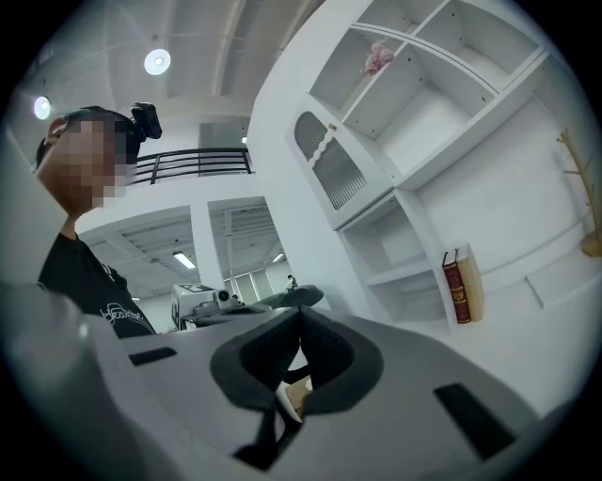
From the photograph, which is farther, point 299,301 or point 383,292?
point 299,301

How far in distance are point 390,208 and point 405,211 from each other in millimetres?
179

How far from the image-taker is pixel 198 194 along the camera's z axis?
153.2cm

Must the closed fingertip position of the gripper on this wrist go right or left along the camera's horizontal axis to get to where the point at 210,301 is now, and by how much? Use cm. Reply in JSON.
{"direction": "left", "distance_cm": 12.8}

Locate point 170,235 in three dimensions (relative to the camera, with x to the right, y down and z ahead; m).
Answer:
(-2.390, -0.056, 2.075)

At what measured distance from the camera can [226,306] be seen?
0.187 m

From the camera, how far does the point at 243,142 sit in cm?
336.3

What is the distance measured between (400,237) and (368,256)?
0.183 metres

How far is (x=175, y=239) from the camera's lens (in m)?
2.227

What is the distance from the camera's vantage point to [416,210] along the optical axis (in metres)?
0.374

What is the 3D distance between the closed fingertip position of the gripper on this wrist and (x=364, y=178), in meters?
0.453

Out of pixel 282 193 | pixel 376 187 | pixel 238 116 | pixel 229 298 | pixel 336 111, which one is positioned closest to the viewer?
pixel 229 298

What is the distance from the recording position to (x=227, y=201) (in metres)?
1.714

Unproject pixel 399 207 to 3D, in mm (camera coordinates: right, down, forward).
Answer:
(436, -138, 546)

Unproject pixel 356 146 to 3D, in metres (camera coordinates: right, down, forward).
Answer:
(0.189, -0.311, 0.409)

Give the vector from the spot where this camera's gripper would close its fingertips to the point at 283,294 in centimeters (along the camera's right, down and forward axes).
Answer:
(-9.3, 27.8, 69.3)

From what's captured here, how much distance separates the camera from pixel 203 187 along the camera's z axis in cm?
159.9

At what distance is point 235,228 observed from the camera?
2824 mm

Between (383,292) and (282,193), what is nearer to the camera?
(383,292)

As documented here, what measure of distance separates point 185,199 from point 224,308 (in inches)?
74.72

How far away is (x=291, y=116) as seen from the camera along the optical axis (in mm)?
1055

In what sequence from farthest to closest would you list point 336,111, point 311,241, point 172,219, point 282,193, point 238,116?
point 238,116 > point 172,219 > point 282,193 > point 311,241 > point 336,111

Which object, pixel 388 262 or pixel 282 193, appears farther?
pixel 282 193

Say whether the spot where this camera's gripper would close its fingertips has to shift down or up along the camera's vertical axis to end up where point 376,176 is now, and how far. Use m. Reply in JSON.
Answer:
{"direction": "up", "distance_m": 0.244}

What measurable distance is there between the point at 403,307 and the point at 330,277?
0.584 metres

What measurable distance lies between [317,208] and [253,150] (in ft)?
5.787

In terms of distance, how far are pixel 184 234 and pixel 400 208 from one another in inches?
123.86
